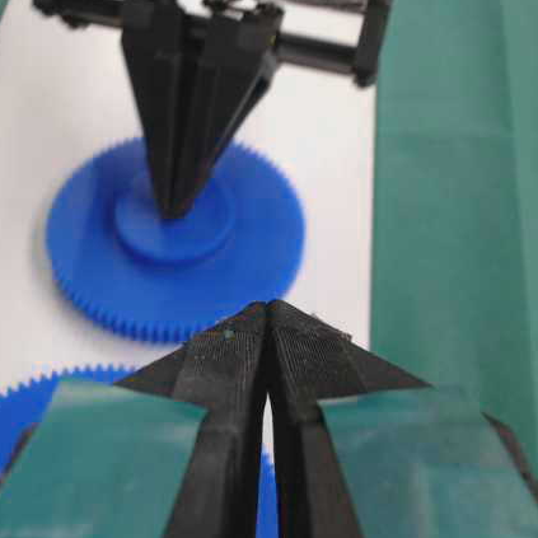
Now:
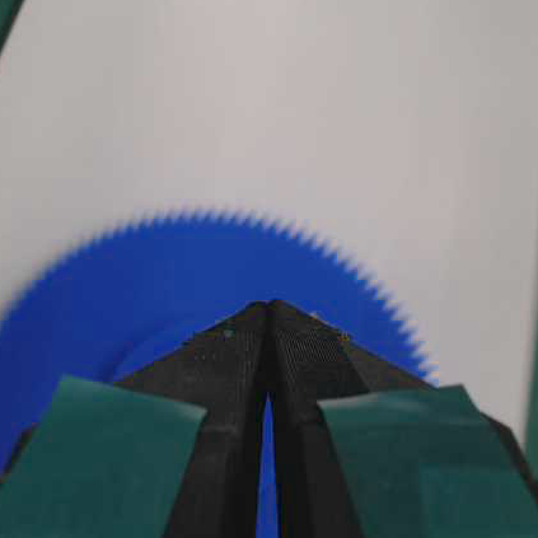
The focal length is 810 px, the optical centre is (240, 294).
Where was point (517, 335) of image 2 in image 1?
hidden
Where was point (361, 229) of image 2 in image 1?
hidden
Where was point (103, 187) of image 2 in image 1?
out of view
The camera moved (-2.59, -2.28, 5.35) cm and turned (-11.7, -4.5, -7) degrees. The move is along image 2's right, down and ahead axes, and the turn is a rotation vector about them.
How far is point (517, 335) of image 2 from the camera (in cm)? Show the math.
Same point in image 1: hidden, so can't triangulate
Depth ≈ 29.6 cm
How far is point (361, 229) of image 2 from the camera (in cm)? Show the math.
Same point in image 1: hidden, so can't triangulate
Depth ≈ 29.5 cm
